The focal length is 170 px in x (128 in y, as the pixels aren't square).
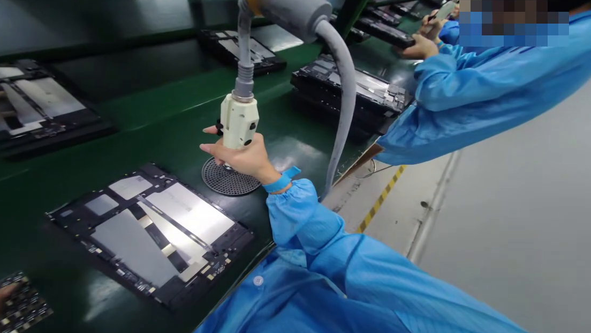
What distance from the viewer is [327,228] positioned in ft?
0.93

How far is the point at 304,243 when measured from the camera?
299mm

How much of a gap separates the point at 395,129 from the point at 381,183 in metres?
0.76

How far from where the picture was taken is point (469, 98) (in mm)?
590

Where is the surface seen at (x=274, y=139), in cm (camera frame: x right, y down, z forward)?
(-5.3, -8.7, 40.8)

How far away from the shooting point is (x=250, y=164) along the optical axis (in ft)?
0.78

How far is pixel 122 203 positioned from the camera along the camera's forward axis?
0.23 metres

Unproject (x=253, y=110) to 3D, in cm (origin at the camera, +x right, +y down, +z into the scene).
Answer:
(-4.3, -7.5, 16.8)

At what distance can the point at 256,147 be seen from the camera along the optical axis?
24.1 centimetres

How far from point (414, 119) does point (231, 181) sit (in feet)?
3.00

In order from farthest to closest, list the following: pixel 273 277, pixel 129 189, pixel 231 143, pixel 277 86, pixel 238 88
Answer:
pixel 277 86 > pixel 273 277 > pixel 129 189 > pixel 231 143 > pixel 238 88

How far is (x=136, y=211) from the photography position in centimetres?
23.3

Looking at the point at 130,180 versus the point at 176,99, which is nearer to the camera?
the point at 130,180

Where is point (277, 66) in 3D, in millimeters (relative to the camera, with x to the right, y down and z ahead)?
(-56, -406, 525)

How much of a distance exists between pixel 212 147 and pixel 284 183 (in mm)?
127

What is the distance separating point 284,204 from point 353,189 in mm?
1162

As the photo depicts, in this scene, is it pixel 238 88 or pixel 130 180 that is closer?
pixel 238 88

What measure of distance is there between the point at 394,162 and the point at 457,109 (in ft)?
1.33

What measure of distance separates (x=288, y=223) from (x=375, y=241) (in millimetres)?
137

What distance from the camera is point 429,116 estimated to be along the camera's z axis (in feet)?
2.58

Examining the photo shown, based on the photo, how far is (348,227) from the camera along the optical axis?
1.18 meters

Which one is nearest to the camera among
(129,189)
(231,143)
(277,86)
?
(231,143)
